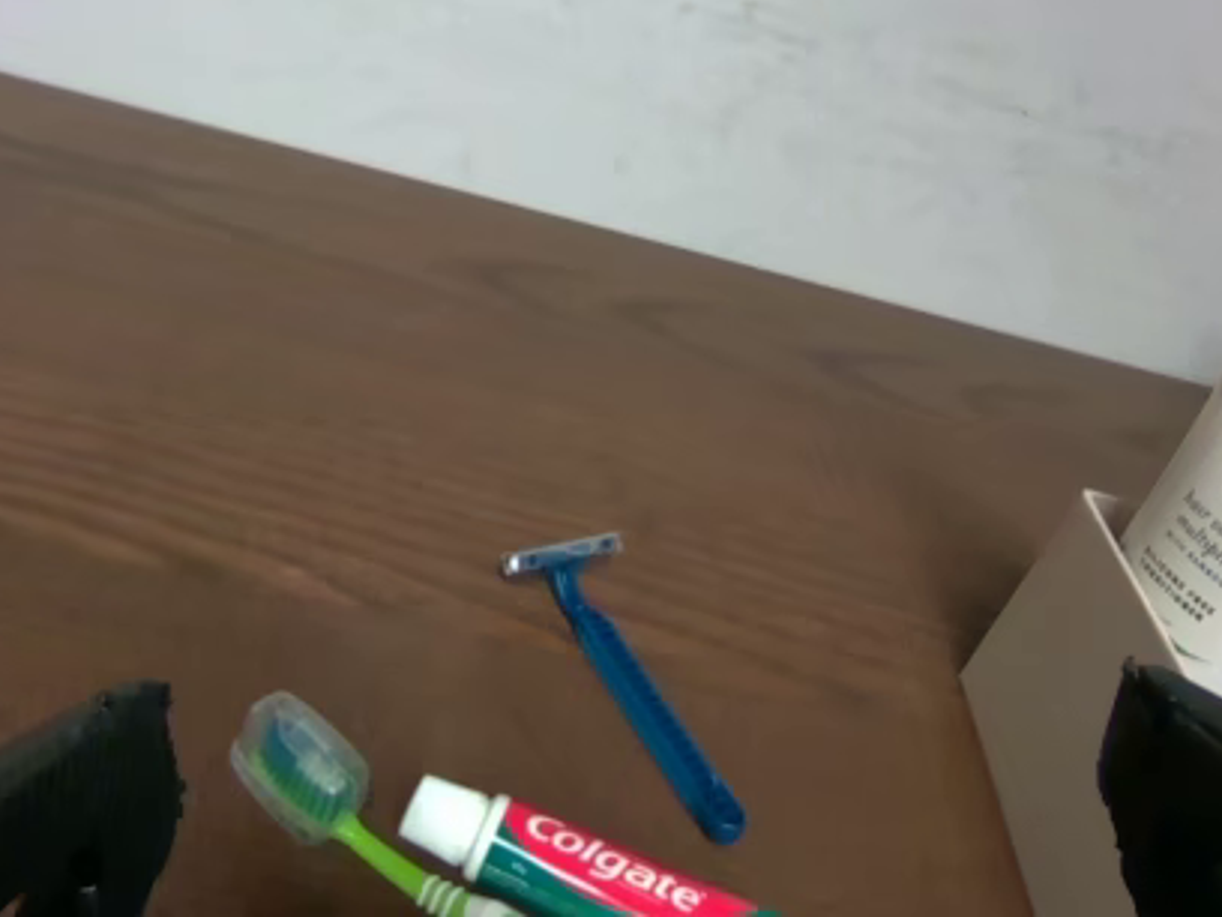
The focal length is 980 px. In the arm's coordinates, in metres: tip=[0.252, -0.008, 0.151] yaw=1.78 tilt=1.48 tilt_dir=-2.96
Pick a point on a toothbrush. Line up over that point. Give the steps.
Toothbrush: pixel (330, 795)
Going straight down, the gripper lands: below the picture
Gap right in the picture ≈ -0.028 m
Gap up in the picture ≈ 0.088 m
Picture right, in the arm's axes = (cos(yaw), sin(yaw)) = (cos(1.78), sin(1.78)) = (-0.208, 0.978)
Picture up, in the arm's axes = (-sin(yaw), cos(yaw)) = (-0.978, -0.208)
Move = gap right * picture right + gap up * picture up = -0.028 * (-0.208, 0.978) + 0.088 * (-0.978, -0.208) = (-0.080, -0.046) m
Target = tip + move = (0.252, -0.008) + (-0.080, -0.046) = (0.172, -0.054) m
Length of the move = sqrt((-0.080)^2 + (-0.046)^2) = 0.092 m
Lined up before the move (within 0.02 m)? 0.092 >= 0.02, so no
